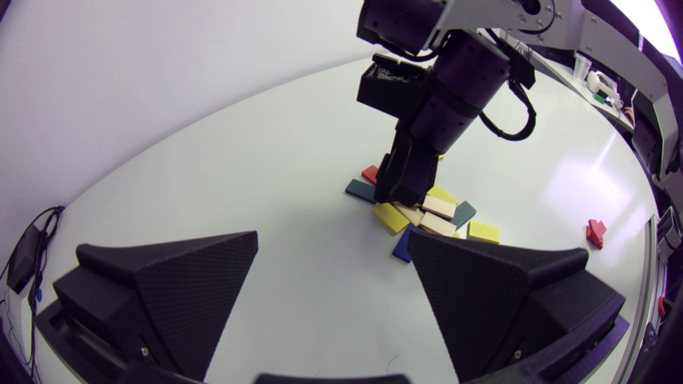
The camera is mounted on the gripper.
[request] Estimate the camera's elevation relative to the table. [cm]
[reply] The camera is at 23.3 cm.
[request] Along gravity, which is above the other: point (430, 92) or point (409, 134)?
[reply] It's point (430, 92).
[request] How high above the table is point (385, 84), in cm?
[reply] It's 14.5 cm up.
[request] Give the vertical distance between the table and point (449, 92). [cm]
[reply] It's 14.8 cm up.
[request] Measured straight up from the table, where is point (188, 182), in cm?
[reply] It's 0.0 cm up.
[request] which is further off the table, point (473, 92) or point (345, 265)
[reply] It's point (473, 92).
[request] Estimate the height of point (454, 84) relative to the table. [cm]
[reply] Its height is 15.5 cm.
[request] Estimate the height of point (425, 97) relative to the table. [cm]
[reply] Its height is 13.7 cm.
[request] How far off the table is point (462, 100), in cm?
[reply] It's 14.3 cm up.
